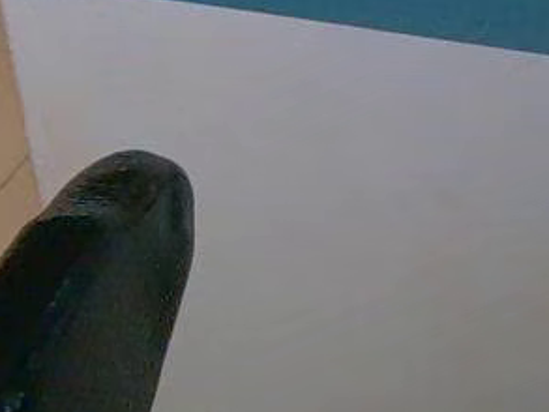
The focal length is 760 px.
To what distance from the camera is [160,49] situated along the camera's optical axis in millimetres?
331

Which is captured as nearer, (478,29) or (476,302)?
(478,29)

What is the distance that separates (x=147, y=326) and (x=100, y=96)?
11.11 inches

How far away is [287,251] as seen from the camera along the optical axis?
0.40 m

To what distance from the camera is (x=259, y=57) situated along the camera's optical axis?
0.32 meters

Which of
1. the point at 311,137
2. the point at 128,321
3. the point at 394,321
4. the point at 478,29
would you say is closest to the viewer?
the point at 128,321

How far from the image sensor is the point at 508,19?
11.10 inches

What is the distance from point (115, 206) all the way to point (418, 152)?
0.866 feet

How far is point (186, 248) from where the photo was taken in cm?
10.6

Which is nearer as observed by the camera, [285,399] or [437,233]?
[437,233]

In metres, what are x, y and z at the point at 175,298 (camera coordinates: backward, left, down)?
(-0.102, 0.012, 0.012)

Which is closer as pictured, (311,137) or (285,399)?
(311,137)

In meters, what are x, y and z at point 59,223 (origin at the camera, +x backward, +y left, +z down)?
(-0.081, 0.021, 0.002)

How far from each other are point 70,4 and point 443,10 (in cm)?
15.6

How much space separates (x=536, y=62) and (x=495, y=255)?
0.11m

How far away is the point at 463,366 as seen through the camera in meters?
0.42

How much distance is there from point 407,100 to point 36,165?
0.625 feet

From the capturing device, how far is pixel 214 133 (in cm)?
35.6

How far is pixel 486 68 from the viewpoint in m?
0.30

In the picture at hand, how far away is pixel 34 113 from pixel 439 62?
7.58 inches

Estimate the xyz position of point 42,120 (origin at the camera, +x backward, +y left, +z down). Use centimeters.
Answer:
(-37.6, 10.9, -4.1)

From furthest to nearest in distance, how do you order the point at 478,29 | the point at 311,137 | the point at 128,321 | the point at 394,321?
1. the point at 394,321
2. the point at 311,137
3. the point at 478,29
4. the point at 128,321

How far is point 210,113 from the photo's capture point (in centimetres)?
34.8
